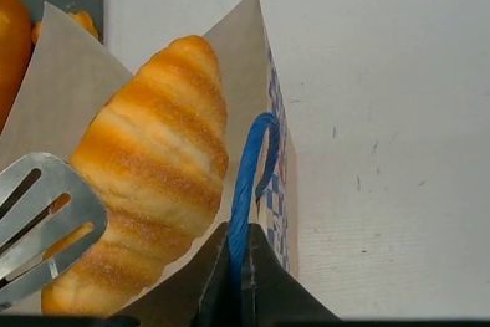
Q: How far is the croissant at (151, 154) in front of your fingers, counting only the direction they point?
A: Around 0.045 m.
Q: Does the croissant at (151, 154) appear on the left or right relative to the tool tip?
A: Left.
